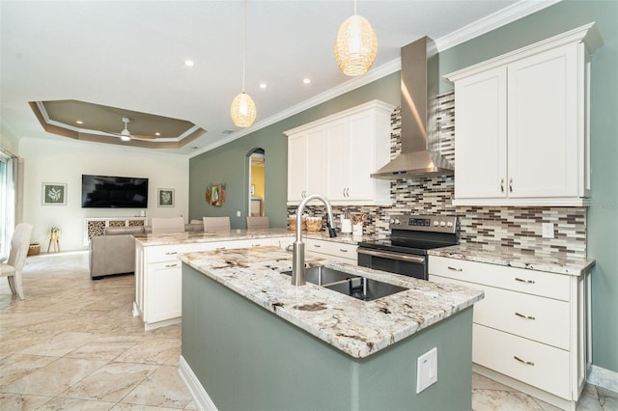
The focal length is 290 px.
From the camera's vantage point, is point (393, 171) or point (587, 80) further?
point (393, 171)

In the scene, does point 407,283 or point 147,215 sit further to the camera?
point 147,215

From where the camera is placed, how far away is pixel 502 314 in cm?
198

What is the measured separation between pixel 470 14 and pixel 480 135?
42.5 inches

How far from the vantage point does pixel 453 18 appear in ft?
8.50

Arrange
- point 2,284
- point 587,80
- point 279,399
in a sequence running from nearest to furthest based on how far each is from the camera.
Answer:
point 279,399 < point 587,80 < point 2,284

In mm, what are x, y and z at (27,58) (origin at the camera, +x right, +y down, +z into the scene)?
(-3096, -1620, 3236)

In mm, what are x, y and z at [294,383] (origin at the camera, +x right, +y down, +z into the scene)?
(-48, 614, 1015)

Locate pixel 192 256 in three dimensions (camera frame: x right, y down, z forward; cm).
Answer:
(-76, 33, 192)

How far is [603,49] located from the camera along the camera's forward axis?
2.07 m

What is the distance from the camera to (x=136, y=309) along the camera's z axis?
3281 mm

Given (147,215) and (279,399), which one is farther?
(147,215)

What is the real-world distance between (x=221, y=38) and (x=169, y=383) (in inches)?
117

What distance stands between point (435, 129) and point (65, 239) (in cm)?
883

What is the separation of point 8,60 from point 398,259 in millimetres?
4658

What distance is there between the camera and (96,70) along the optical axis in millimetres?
3545

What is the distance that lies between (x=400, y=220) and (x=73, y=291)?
4.54m

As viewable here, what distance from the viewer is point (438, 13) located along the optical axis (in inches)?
99.2

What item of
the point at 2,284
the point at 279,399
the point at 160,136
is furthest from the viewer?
the point at 160,136

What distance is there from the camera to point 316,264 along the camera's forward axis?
1.67 meters

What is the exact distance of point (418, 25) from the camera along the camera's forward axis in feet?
8.79

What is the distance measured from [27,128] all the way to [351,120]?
6922 millimetres

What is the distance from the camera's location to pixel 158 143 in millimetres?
8438
